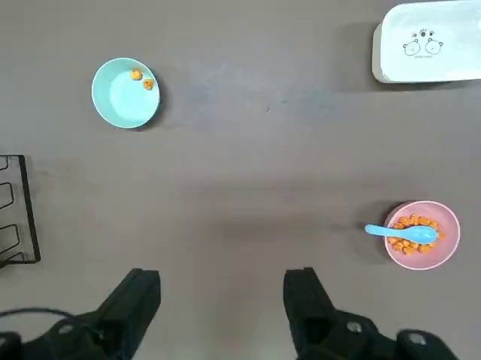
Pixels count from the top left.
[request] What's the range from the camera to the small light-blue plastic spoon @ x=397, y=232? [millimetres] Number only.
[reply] 530
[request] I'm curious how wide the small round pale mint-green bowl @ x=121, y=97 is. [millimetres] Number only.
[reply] 118
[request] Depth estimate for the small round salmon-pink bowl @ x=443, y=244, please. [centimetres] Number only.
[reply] 55.1
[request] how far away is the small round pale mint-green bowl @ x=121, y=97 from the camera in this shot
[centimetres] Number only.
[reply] 54.5
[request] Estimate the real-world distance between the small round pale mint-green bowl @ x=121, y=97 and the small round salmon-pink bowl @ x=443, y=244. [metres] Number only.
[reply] 0.673
